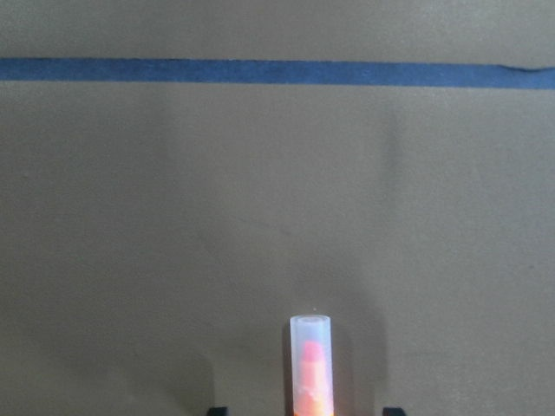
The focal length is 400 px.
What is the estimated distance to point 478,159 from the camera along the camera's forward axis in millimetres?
165

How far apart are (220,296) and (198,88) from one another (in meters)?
0.087

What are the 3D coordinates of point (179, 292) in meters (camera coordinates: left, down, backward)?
(0.041, 0.034, -0.166)

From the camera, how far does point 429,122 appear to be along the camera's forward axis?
16.7 centimetres

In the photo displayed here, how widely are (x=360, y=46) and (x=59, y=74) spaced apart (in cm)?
12.8

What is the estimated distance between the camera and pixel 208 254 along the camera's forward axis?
0.166 meters

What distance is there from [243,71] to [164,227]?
0.241 ft

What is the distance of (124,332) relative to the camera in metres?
0.165

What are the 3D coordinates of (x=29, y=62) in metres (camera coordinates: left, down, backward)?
(0.107, -0.064, -0.173)

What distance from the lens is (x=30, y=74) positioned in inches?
6.78

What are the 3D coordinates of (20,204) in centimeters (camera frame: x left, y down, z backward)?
(10.8, -0.3, -16.9)

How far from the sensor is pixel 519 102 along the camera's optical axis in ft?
0.546

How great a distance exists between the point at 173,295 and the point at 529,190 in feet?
0.497

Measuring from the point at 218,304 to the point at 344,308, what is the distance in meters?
0.051

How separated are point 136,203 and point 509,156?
0.155 metres

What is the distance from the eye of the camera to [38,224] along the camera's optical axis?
0.168m

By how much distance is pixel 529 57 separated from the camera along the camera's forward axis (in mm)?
167

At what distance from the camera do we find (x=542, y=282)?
6.38 inches
